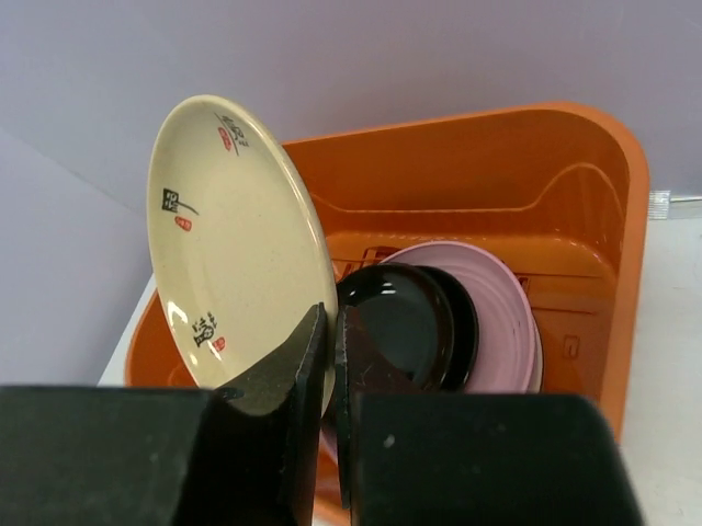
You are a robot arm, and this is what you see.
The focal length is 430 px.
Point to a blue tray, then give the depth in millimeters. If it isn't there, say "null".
null
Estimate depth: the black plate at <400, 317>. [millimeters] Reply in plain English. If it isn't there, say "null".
That's 346 mm.
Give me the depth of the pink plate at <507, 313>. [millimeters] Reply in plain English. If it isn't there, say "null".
The camera is 304 mm from the pink plate at <507, 313>.
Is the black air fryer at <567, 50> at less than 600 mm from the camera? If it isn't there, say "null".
null
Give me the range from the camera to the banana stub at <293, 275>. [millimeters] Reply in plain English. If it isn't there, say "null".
null
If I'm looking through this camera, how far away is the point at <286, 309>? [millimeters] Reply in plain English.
About 181 mm from the camera.
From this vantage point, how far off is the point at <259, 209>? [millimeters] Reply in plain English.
Looks like 184 mm.
